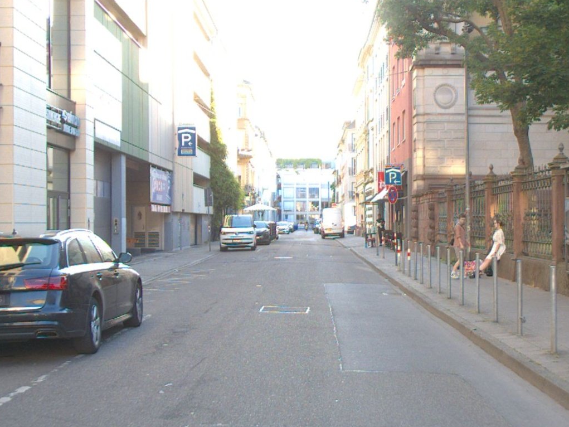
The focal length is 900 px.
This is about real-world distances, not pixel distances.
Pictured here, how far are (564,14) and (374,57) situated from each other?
151 feet

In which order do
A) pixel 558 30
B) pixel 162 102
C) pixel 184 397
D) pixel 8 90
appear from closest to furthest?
pixel 184 397, pixel 558 30, pixel 8 90, pixel 162 102

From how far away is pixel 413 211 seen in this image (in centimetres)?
4143

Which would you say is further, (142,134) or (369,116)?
(369,116)

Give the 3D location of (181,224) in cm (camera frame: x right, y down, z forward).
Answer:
(-567, 59, 5046)

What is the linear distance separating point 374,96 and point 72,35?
129ft

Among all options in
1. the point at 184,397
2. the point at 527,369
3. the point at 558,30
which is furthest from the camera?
the point at 558,30

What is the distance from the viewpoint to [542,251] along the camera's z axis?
21.1 metres

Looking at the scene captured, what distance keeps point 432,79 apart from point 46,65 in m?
21.0

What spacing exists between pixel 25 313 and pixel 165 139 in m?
34.3

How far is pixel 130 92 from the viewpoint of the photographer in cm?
3564

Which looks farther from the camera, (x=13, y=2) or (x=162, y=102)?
(x=162, y=102)

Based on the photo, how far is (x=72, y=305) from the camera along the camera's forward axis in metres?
10.3

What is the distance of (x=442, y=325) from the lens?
14.0 metres

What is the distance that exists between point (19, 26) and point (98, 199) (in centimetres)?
1173

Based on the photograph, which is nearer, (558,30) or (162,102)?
(558,30)

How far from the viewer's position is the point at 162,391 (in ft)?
27.5

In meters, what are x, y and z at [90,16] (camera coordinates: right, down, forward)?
(-5.95, -5.75, 27.95)

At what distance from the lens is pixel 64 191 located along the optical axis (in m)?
27.6

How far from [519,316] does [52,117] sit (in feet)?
49.3

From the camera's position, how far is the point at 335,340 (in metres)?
12.0

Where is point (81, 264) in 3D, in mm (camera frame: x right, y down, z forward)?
(-2477, 594, 11127)

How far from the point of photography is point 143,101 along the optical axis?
38.4 meters
